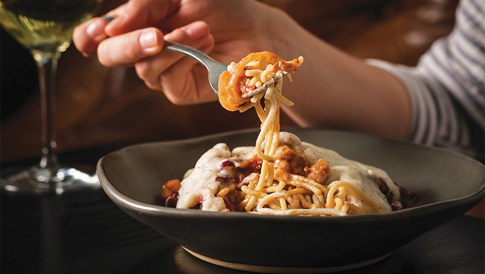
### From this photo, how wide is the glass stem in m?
0.010 m

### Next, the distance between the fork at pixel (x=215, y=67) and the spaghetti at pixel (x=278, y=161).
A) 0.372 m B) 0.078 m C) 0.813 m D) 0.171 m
B) 0.078 m

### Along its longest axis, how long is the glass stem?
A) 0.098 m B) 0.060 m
A) 0.098 m

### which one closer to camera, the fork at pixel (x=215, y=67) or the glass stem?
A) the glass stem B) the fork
B) the fork

